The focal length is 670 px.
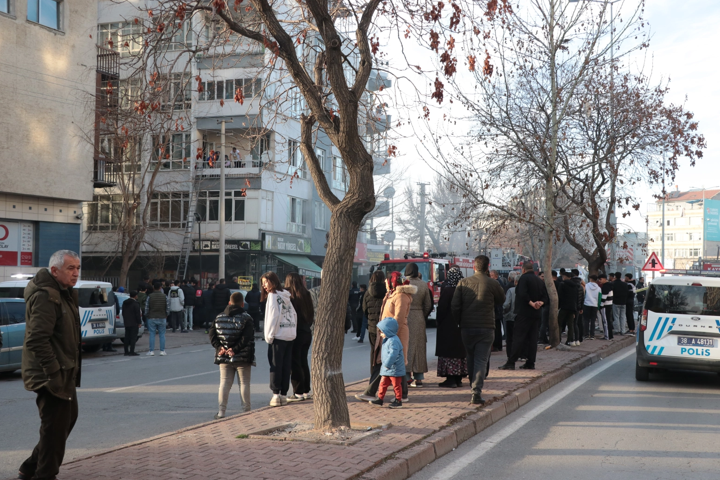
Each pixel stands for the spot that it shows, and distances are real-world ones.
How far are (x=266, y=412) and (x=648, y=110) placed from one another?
1530 cm

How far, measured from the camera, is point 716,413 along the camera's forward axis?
8755 millimetres

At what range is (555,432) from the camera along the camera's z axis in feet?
24.7

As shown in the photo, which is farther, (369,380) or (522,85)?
(522,85)

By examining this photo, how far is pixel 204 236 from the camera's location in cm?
3836

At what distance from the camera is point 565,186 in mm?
20989

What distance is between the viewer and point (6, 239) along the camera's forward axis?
76.5 ft

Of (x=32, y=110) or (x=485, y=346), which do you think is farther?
(x=32, y=110)

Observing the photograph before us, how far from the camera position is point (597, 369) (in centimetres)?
1330

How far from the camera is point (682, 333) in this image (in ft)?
35.4

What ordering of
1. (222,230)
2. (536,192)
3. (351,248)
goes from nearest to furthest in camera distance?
(351,248) → (536,192) → (222,230)

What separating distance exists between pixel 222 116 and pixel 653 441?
102 feet

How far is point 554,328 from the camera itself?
16.0 m

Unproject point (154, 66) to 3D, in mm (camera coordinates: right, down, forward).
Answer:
(-2368, -1997, 7663)

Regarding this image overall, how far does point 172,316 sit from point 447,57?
18.7 m

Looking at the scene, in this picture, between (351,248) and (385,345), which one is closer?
(351,248)

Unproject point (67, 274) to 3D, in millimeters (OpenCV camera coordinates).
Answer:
(-2192, 255, 4994)

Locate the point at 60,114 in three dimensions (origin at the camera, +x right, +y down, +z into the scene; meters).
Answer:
(-10.99, -4.59, 24.39)

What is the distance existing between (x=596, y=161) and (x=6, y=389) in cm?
1465

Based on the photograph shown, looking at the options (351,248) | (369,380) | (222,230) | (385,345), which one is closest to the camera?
(351,248)

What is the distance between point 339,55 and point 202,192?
32857 mm

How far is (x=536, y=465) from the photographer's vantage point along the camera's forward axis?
241 inches

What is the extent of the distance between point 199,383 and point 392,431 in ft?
19.4
